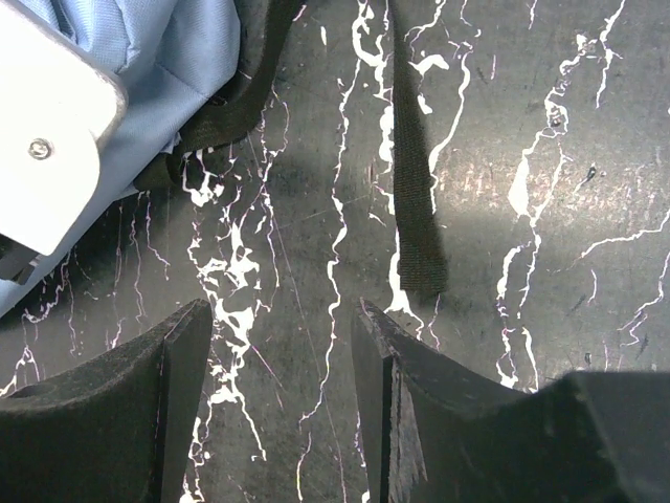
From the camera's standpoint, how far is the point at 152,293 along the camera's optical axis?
0.978 ft

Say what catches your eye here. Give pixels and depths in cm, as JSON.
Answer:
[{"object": "bag", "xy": [172, 42], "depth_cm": 22.9}, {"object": "loose black strap", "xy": [412, 158], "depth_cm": 24.1}]

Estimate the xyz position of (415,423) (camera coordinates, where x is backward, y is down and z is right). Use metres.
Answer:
(-0.067, 0.025, 0.012)

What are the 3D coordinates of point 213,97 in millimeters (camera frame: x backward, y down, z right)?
(-271, -93, -74)

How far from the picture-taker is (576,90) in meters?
0.218

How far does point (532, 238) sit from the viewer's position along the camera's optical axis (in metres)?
0.227

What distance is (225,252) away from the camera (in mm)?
279

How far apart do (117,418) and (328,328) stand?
0.196 metres

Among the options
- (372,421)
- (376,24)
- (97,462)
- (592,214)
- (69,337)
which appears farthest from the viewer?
(69,337)

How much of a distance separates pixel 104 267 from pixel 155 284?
0.151 ft

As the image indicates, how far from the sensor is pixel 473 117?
0.232 m

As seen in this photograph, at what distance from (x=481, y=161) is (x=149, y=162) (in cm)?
18.8

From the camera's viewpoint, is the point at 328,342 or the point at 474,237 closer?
the point at 474,237

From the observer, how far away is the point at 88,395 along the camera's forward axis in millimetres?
66

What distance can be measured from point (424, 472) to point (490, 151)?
0.196 m

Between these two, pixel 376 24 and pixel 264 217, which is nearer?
pixel 376 24

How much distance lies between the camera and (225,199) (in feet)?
0.907

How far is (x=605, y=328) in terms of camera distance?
22.0cm
